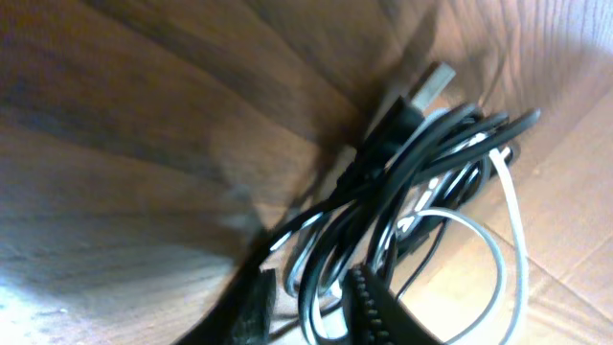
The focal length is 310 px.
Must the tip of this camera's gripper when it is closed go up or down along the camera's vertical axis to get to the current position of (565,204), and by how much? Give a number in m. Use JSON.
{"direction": "down", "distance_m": 0.030}

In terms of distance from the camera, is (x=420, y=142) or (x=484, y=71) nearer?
(x=420, y=142)

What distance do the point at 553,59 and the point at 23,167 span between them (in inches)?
9.39

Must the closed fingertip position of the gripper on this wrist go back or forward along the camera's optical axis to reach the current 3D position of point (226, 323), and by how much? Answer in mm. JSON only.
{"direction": "back", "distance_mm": 34}

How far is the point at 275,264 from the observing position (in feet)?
0.351

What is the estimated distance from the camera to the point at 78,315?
0.210ft

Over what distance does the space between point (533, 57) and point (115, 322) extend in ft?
0.656

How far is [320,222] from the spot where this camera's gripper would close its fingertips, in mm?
19

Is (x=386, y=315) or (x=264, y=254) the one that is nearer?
(x=386, y=315)

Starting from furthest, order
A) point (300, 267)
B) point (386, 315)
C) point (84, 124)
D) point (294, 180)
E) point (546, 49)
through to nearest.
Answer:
point (546, 49), point (300, 267), point (294, 180), point (386, 315), point (84, 124)

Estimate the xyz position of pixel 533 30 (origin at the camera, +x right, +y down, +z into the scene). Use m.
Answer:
(0.093, -0.059, 0.128)

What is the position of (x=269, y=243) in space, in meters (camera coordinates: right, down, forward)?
(-0.012, 0.021, 0.095)

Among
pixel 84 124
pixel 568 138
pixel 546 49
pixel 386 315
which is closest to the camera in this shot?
pixel 84 124

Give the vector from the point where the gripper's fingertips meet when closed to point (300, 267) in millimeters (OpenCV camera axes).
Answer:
(-2, 2, 20)

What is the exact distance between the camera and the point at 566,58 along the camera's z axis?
0.661ft

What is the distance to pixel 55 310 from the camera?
0.194ft

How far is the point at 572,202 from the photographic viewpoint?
61.6 centimetres

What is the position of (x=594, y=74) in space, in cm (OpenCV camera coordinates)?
(31.0, -10.7, 33.5)

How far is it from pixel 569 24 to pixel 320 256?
173 mm

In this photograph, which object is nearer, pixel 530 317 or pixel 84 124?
pixel 84 124

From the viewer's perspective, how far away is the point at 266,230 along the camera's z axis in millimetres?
92

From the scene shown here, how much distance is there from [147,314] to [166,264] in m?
0.019

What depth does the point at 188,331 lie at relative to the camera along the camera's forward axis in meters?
0.100

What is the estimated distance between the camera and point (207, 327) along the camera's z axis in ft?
0.196

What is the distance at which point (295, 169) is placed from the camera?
0.266ft

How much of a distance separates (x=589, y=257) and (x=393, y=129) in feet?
2.474

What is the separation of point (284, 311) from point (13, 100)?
13.2 centimetres
